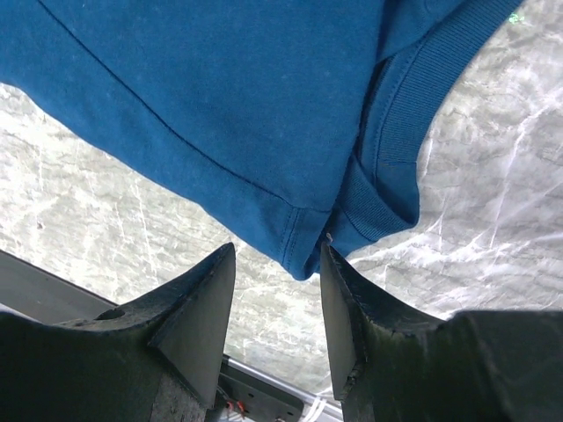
> I'd like to know which is nearer the camera: the point at (143,268) or the point at (247,272).
point at (247,272)
> What's the straight distance from the point at (434,106) over to the point at (237,26) in mm?
85
> Checking: how far is the point at (478,251) from my camera right now in mm?
170
